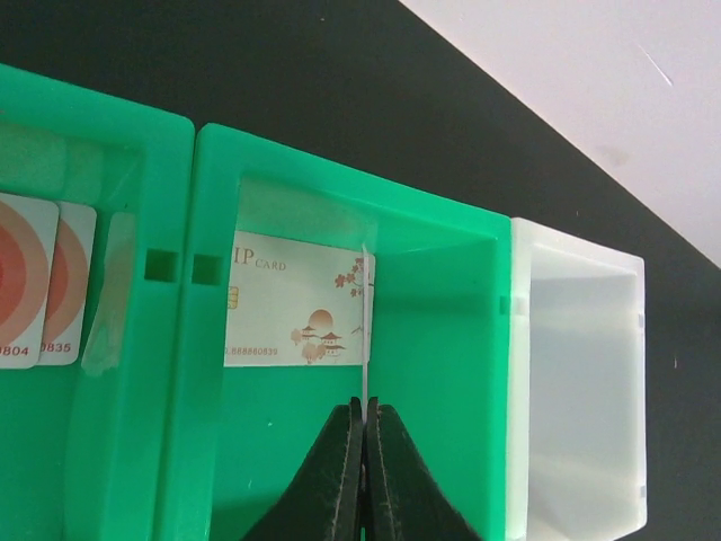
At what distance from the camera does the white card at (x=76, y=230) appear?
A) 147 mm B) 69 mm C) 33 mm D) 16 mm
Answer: A
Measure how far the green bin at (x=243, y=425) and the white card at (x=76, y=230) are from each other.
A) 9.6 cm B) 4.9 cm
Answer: A
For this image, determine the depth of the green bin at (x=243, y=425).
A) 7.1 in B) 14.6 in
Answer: A
